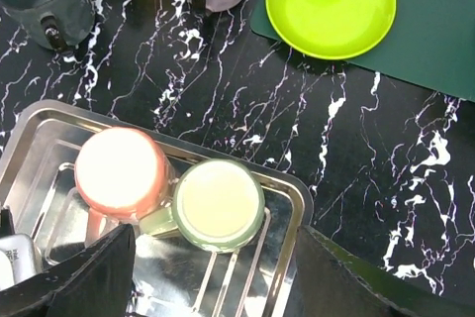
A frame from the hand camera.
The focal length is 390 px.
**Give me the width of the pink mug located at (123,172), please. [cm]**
I'd say 8.2 cm.

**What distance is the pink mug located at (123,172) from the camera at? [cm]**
Maybe 34.2 cm.

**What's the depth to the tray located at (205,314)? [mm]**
Estimated at 405 mm.

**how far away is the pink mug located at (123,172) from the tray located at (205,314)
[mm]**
Approximately 174 mm.

